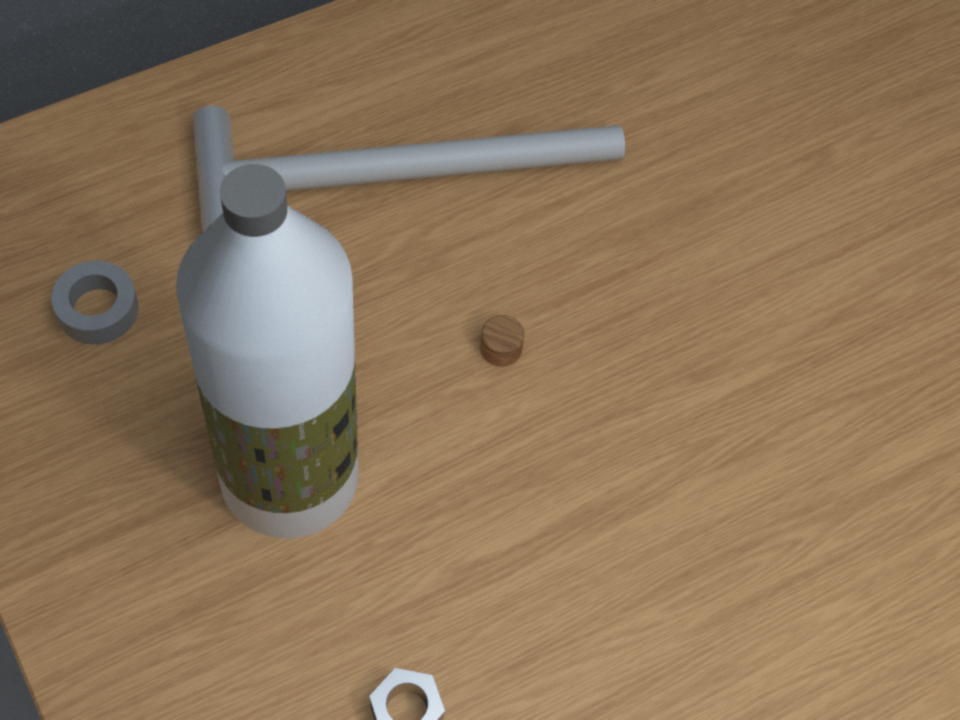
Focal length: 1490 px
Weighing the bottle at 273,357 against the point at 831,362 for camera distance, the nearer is the bottle at 273,357.
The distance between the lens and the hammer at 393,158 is 105cm.
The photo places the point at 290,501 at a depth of 88cm.
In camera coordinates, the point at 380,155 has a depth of 105cm.
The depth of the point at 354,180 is 105cm.
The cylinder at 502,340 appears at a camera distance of 99cm.
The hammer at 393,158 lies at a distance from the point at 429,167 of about 3cm.
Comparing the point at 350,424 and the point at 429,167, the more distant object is the point at 429,167.
